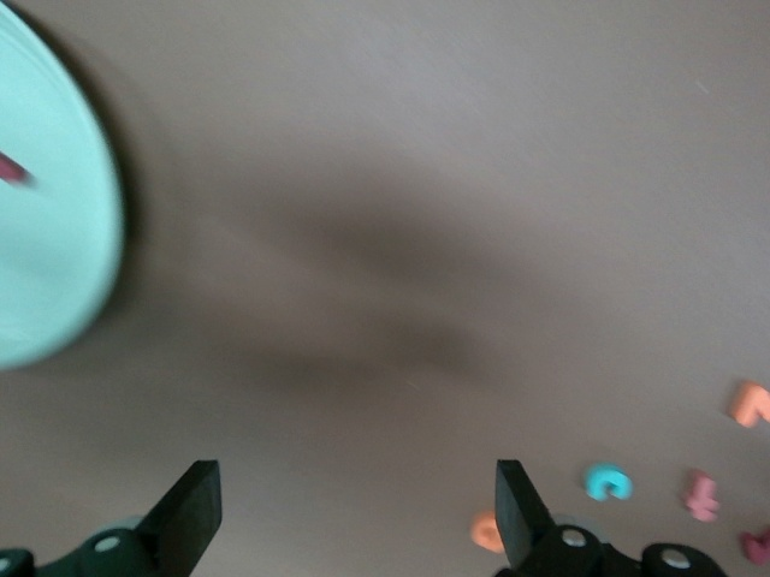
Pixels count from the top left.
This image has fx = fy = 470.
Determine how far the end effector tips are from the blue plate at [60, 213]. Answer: 20.7 cm
